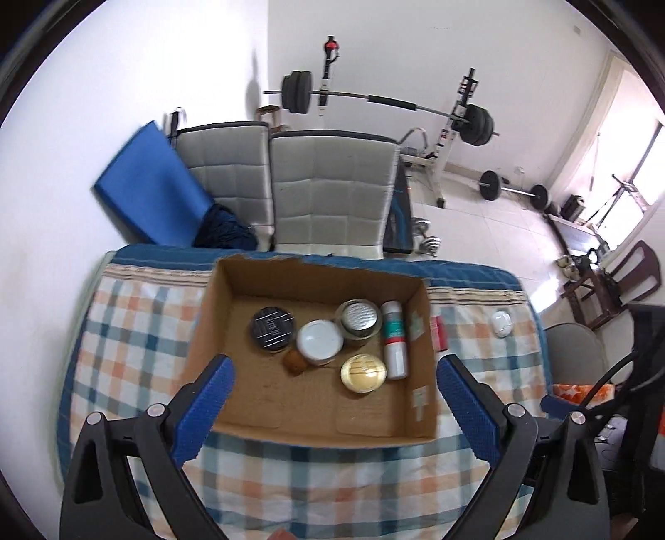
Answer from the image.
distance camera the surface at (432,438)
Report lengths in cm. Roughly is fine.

Around 26 centimetres.

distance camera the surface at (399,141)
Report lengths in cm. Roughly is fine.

Around 185 centimetres.

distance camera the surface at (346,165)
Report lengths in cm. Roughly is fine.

Around 70 centimetres.

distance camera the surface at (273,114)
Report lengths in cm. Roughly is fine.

Around 148 centimetres.

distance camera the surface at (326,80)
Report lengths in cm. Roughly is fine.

Around 127 centimetres.

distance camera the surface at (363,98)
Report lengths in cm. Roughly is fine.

Around 135 centimetres.

